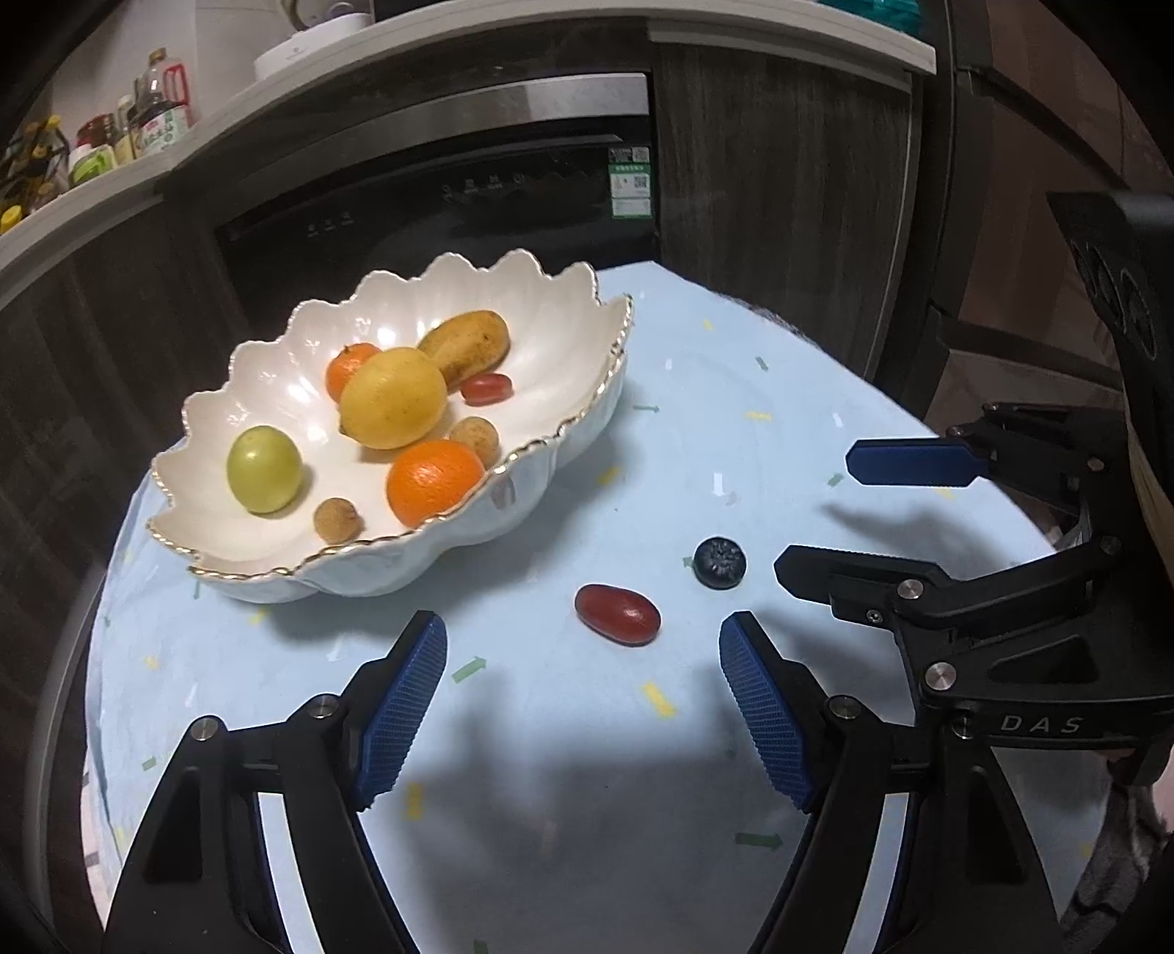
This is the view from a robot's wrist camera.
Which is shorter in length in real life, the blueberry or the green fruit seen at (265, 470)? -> the blueberry
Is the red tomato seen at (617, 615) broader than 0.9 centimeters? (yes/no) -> yes
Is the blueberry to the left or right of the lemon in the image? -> right
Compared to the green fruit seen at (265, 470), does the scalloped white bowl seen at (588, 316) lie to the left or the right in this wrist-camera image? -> right
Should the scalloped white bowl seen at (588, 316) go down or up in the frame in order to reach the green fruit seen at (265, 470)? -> down
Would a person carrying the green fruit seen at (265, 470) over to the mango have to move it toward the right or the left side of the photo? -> right
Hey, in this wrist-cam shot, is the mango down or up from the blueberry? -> up
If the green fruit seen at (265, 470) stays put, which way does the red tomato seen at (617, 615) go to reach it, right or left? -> left
